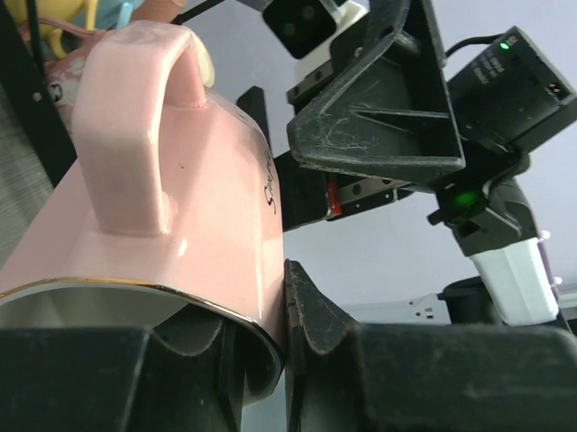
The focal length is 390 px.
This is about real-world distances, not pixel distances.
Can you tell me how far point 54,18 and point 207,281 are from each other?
407 millimetres

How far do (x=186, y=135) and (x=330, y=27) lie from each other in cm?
17.2

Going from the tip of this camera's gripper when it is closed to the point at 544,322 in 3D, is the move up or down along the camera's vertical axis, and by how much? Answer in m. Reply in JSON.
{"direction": "down", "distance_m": 0.098}

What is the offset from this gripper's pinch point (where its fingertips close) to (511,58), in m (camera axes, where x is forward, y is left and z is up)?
(0.081, -0.138, 0.109)

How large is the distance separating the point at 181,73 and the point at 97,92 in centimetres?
3.8

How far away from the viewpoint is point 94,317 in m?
0.14

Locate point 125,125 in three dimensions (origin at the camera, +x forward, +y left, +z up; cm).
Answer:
(7.5, 3.2, 1.8)

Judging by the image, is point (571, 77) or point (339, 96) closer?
point (339, 96)

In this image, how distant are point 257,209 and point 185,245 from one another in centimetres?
3.2

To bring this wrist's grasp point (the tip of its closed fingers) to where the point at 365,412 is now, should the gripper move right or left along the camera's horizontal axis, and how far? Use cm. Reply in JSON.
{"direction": "right", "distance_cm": 1.6}

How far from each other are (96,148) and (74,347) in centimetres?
5.4

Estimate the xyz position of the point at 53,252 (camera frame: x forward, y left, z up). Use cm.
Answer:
(8.4, 5.2, -0.8)

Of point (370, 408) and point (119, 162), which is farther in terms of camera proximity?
point (119, 162)

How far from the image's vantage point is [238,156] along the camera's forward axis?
122 mm

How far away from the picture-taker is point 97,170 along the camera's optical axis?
7.8 cm

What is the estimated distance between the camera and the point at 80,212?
0.09 m

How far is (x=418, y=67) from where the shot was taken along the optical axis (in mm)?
180

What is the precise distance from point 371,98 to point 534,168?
0.68 metres

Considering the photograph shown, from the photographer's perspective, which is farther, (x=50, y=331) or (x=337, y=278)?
(x=337, y=278)

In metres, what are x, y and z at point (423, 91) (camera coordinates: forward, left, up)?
(0.178, -0.060, 0.056)

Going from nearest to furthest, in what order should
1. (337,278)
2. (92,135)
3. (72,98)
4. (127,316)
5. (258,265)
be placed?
(92,135)
(258,265)
(127,316)
(72,98)
(337,278)

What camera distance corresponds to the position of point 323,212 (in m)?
0.22

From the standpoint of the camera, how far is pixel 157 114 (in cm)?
7.8

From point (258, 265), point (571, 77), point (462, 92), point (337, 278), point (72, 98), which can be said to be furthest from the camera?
point (337, 278)

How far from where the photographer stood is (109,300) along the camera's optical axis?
0.450ft

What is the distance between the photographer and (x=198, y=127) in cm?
12.0

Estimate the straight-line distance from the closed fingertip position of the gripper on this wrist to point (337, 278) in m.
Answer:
0.75
